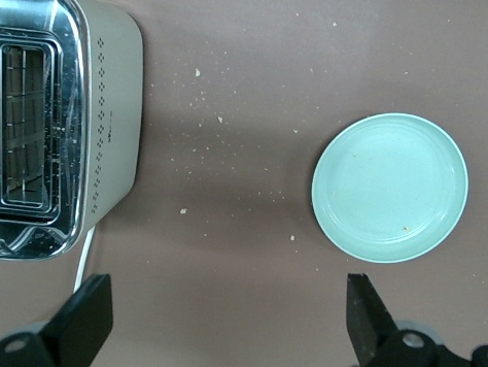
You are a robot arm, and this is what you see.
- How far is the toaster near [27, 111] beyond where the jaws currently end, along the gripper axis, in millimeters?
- Approximately 198 millimeters.
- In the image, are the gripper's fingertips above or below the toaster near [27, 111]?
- In the image, the gripper's fingertips are below the toaster near [27, 111].
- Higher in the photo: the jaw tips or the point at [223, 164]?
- The point at [223, 164] is higher in the photo.
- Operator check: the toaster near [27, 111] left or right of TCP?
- Left, no doubt.
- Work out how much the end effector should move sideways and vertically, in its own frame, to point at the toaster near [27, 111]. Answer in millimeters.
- It's 195 millimeters left and 63 millimeters up in the gripper's frame.
